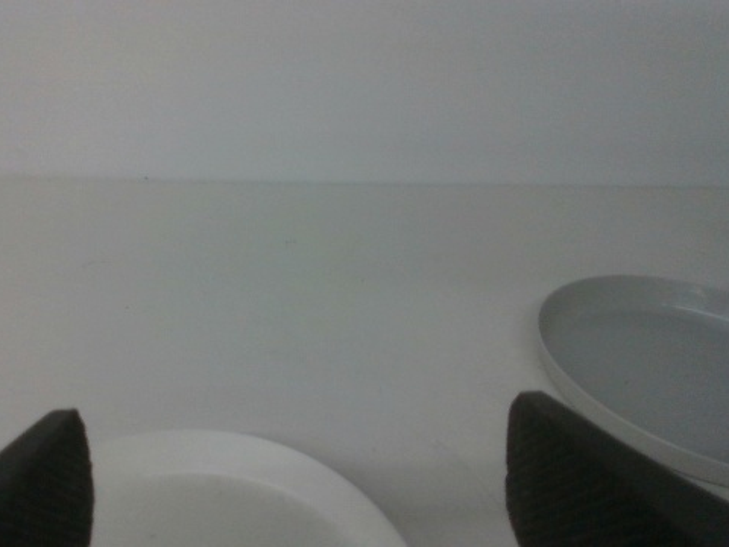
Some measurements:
- distance, fingertips to the grey bowl @ <670, 365>: 37.0 centimetres
